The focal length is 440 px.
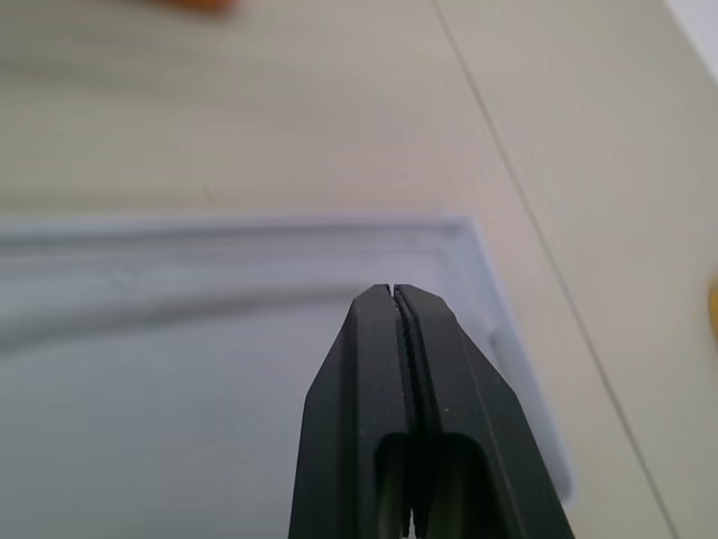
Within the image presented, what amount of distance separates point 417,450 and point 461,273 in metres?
0.136

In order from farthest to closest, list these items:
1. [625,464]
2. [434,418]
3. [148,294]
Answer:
[625,464]
[148,294]
[434,418]

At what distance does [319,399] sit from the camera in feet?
0.219

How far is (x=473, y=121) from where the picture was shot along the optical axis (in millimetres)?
252

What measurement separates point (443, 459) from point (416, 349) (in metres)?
0.017

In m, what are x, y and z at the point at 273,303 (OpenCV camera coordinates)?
(-0.026, 0.011, 0.143)

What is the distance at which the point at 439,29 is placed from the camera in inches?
10.82

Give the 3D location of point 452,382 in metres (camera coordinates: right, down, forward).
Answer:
(0.014, 0.016, 0.064)

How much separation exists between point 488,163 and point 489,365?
0.193 metres

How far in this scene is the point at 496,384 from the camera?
0.067m

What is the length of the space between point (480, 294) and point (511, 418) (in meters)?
0.131

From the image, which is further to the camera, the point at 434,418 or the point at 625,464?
the point at 625,464

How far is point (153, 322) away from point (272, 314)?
0.035 m

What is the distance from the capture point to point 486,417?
61 mm

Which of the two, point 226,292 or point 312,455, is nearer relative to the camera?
point 312,455

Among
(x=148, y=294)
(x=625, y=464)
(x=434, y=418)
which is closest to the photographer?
(x=434, y=418)

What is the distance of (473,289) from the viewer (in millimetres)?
189

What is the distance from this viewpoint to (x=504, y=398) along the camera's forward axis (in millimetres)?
66

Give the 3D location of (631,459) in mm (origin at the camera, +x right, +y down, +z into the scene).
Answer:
(126, 87, 199)

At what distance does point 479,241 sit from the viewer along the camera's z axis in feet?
0.672

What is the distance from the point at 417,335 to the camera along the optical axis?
2.87 inches

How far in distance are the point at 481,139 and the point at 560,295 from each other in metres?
0.095
